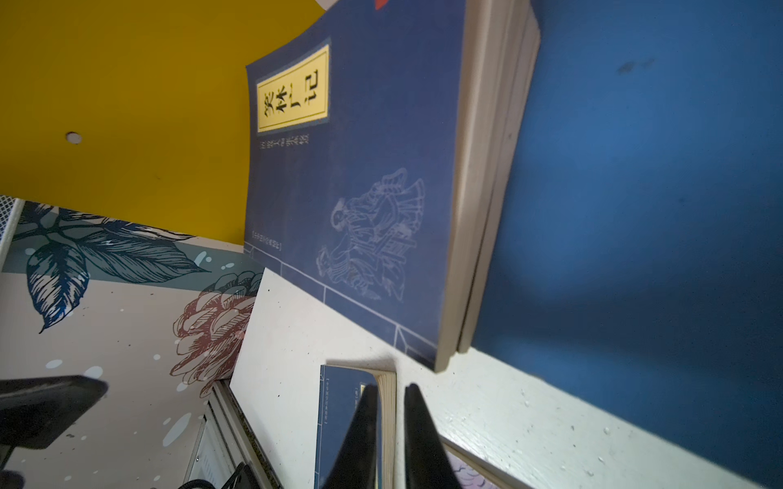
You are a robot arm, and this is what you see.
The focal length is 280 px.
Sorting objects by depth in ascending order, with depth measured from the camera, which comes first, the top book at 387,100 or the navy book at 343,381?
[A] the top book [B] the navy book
A
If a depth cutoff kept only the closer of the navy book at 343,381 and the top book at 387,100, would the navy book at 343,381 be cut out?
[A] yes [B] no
A
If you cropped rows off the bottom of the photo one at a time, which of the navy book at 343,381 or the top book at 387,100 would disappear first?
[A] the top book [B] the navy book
B
